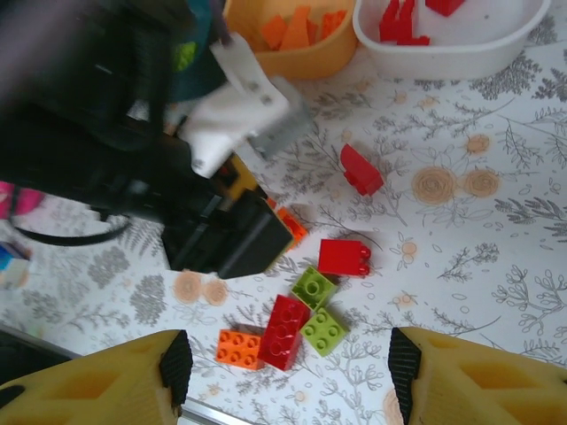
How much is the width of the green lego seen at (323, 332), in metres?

0.033 metres wide.

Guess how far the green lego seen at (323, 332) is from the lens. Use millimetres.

Somewhere near 315 millimetres.

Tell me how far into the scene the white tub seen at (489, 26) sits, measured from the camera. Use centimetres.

I'd say 34.8 centimetres.

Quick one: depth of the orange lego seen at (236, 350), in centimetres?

Estimated at 34.2 centimetres.

